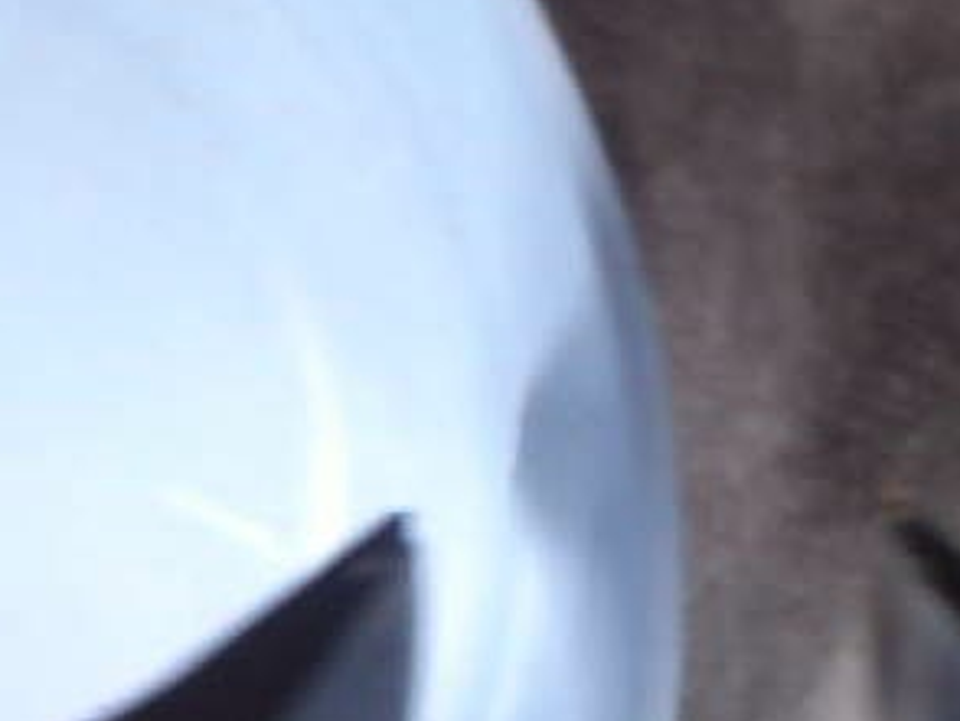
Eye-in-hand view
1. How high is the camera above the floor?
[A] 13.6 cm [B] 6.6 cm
[A]
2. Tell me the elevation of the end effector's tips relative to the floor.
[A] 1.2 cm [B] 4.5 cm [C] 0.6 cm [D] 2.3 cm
[D]
